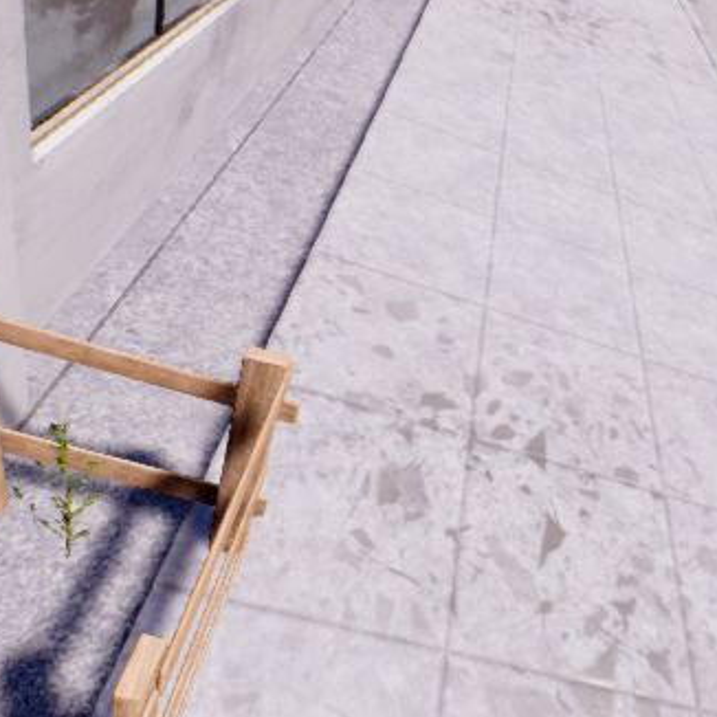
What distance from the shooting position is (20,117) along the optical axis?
315 centimetres

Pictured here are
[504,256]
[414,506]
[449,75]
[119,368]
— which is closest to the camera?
[119,368]

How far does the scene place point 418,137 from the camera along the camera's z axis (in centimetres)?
652

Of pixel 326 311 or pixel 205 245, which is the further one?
pixel 205 245

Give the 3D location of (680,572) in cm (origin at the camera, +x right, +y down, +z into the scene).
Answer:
(178, 119, 366)

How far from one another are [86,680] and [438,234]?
145 inches

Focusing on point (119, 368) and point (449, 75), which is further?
point (449, 75)

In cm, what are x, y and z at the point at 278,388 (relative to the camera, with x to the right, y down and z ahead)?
(-24, 10, 246)

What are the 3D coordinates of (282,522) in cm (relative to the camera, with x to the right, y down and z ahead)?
(-31, 75, 343)

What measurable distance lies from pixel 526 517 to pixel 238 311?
7.08ft

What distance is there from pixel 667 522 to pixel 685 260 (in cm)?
321

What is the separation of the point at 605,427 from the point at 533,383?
55 cm

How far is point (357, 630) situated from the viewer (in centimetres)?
313

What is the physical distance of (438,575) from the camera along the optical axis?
3.39m

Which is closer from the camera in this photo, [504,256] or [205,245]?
[205,245]

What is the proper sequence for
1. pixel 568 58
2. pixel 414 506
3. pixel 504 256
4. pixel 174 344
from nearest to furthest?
pixel 414 506, pixel 174 344, pixel 504 256, pixel 568 58

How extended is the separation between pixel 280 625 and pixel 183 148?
3483 millimetres

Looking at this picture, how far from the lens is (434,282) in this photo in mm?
4995

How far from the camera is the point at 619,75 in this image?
9535 millimetres

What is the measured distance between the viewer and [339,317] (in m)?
4.51

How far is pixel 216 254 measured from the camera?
16.1 ft

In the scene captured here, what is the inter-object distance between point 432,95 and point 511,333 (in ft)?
11.8

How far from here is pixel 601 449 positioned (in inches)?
165
